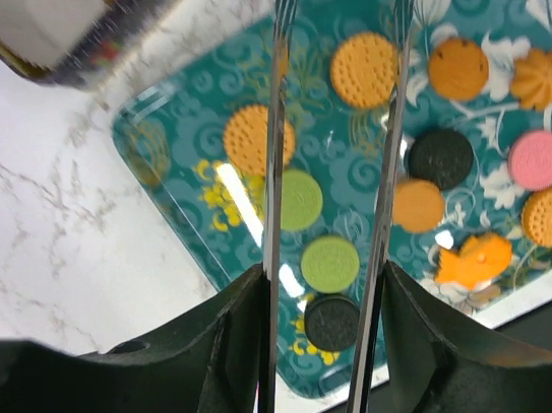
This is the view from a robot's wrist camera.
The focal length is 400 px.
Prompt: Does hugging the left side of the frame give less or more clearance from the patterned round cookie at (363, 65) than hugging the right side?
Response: More.

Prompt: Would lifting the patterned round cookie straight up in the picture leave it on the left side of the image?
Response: No.

